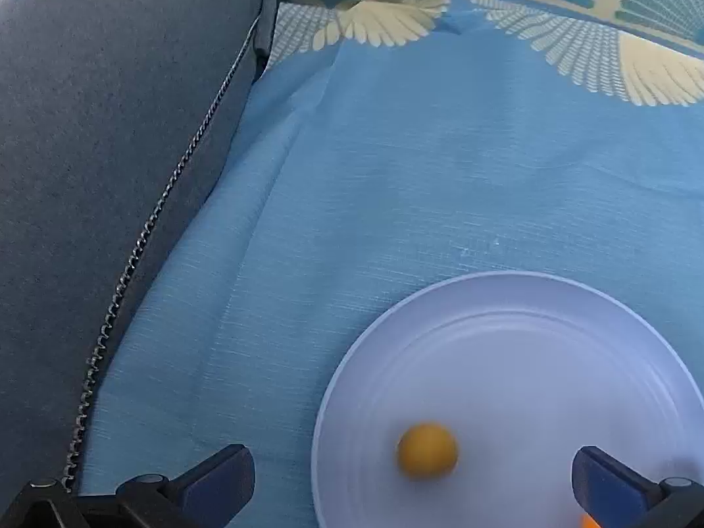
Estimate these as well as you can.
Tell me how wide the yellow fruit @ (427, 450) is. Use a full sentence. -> The yellow fruit @ (427, 450) is roughly 2.8cm across.
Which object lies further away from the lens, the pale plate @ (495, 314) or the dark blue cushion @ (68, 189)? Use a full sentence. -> Of the pale plate @ (495, 314) and the dark blue cushion @ (68, 189), the one with the larger depth is the pale plate.
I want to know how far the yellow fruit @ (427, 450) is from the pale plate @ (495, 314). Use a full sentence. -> The distance separating the yellow fruit @ (427, 450) and the pale plate @ (495, 314) is roughly 8.3cm.
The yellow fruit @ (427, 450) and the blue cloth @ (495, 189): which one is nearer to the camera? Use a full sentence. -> Comparing the yellow fruit @ (427, 450) and the blue cloth @ (495, 189), the smaller distance from the camera belongs to the yellow fruit.
